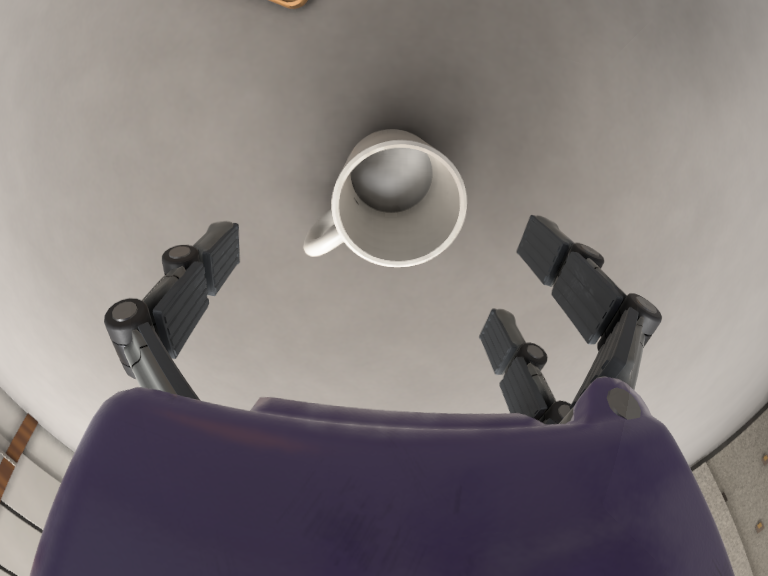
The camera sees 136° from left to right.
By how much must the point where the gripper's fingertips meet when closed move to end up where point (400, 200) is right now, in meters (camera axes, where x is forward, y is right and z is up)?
(0.106, 0.016, 0.058)

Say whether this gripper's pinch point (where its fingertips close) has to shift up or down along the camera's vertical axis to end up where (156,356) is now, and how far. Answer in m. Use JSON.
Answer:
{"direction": "down", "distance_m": 0.029}

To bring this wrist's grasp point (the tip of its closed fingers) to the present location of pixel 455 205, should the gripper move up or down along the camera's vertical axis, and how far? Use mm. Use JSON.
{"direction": "up", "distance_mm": 37}

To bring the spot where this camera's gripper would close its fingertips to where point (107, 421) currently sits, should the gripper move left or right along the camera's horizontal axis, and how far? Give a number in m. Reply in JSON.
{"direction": "left", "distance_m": 0.026}

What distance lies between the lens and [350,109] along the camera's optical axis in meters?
0.22

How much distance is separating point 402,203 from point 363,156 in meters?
0.10

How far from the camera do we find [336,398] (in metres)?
0.40

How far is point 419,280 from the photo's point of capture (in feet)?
0.99

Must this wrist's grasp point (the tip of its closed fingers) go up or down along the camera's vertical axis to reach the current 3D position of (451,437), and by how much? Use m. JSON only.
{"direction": "down", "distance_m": 0.029}

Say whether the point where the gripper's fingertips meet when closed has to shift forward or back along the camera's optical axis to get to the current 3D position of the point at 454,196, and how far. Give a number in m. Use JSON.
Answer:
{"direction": "forward", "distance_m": 0.038}

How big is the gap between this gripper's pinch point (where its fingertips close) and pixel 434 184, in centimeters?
11.8

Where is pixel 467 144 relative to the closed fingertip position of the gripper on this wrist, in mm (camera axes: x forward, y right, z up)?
(87, 69, 102)

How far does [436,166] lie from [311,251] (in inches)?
4.15

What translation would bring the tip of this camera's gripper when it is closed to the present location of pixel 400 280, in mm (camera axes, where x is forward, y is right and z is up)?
(156, 19, -5)

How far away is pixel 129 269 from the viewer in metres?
0.28

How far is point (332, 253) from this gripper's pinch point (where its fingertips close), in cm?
14.5

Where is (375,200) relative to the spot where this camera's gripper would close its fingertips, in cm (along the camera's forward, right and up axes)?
(10.5, -0.4, 5.8)

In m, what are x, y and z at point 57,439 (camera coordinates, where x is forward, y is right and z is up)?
(0.599, -1.109, -0.515)

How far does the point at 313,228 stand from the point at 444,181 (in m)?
0.10

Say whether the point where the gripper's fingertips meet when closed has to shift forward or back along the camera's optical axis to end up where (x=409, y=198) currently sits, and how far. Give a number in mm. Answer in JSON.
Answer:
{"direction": "forward", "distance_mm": 105}
